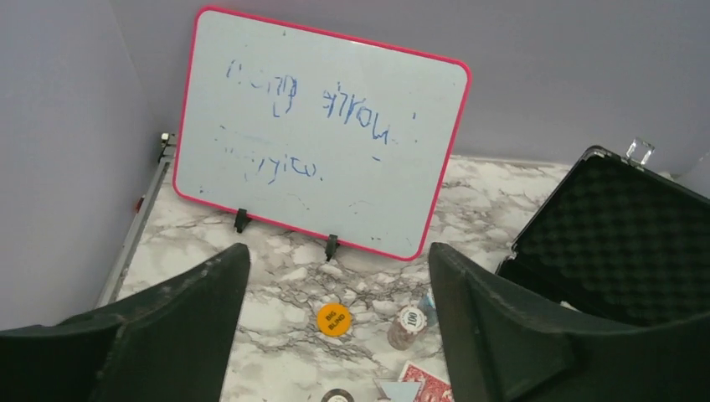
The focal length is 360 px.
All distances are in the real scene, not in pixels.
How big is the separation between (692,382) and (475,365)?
0.061 meters

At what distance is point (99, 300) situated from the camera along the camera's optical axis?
516mm

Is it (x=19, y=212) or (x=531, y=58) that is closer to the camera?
(x=19, y=212)

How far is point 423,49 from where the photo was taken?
60.5cm

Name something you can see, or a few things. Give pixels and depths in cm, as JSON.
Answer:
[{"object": "orange button", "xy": [333, 318], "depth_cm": 52.3}]

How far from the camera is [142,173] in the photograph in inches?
25.64

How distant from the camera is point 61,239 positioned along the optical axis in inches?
17.57

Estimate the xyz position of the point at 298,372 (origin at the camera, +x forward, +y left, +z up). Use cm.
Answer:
(47.5, 7.9, -22.0)

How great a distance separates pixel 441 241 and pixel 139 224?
0.507 meters

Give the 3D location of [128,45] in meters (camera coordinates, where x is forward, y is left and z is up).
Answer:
(0.577, 0.370, 0.257)

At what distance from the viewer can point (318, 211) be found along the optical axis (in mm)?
563

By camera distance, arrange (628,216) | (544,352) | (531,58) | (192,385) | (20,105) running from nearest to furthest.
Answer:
(544,352)
(192,385)
(20,105)
(628,216)
(531,58)

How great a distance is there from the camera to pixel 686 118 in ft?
2.429

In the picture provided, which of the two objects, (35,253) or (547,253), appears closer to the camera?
(35,253)

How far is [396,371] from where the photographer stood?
1.620ft

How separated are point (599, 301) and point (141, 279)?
692 mm

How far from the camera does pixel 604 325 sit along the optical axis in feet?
0.214

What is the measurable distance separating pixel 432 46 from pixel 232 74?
0.326 metres
